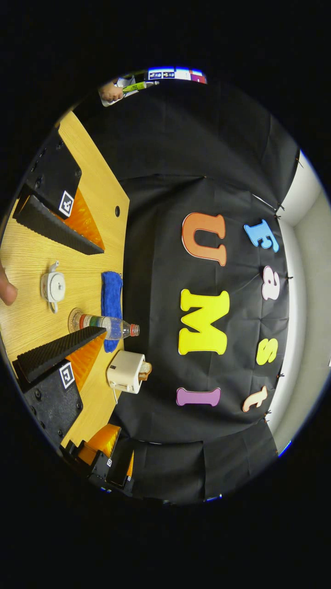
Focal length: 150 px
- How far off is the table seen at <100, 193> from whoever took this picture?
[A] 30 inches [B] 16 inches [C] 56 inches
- B
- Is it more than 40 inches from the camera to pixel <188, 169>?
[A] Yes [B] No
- B
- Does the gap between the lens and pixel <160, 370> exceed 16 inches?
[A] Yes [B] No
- A
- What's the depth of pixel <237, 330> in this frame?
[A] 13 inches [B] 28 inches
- B
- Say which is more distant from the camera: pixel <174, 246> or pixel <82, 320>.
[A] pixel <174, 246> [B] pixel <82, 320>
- A
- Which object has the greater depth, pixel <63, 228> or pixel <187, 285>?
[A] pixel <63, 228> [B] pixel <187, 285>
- B
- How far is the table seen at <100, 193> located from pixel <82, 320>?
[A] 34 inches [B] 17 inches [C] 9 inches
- B
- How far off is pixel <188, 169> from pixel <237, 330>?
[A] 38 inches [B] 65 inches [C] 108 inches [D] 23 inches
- A
